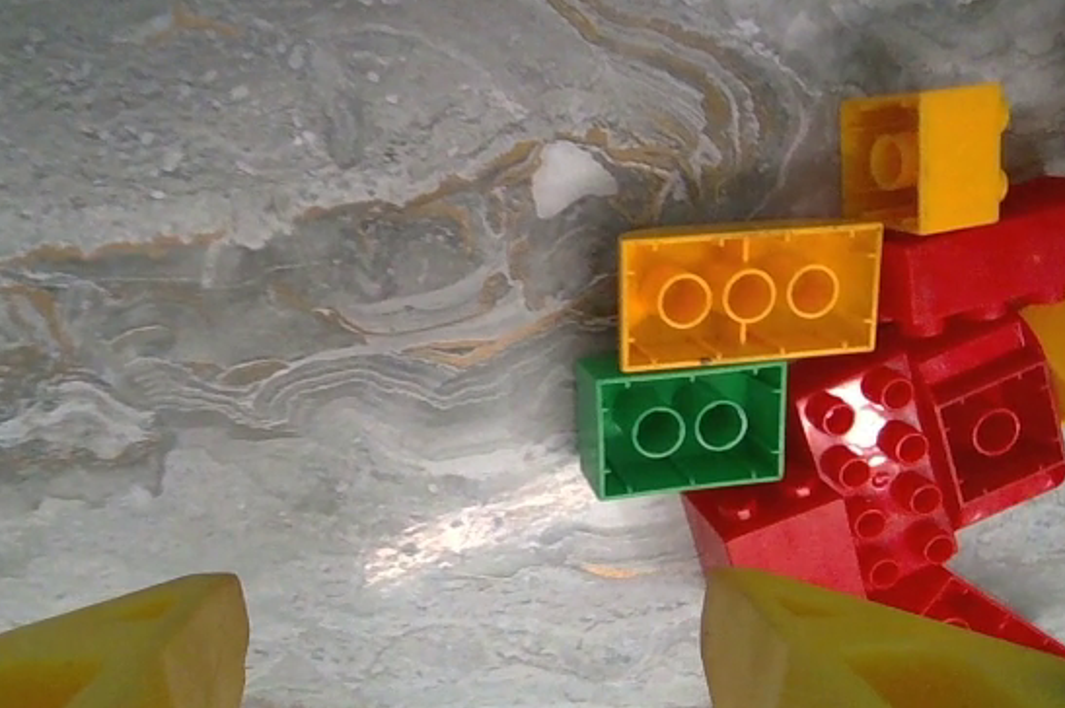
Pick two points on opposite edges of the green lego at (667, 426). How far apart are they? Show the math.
Actual span ≈ 5.0 cm
Opposite edges: (579, 426), (783, 426)
Span in the image = 783 - 579 = 204 px
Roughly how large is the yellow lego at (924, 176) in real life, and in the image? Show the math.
Actual span ≈ 3.1 cm
Opposite edges: (924, 92), (924, 234)
Span in the image = 234 - 92 = 142 px
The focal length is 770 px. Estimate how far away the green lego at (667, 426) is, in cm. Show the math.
Distance = focal length * actual span / span in the image = 770 * 5.0 / 204 = 18.9 cm
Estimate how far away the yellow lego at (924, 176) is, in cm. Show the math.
Distance = focal length * actual span / span in the image = 770 * 3.1 / 142 = 16.8 cm
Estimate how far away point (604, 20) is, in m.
0.18
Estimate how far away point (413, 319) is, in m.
0.20
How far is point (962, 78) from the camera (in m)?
0.20
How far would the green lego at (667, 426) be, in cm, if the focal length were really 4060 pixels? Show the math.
Distance = focal length * actual span / span in the image = 4060 * 5.0 / 204 = 99.5 cm
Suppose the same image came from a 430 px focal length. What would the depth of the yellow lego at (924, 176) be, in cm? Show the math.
Distance = focal length * actual span / span in the image = 430 * 3.1 / 142 = 9.4 cm
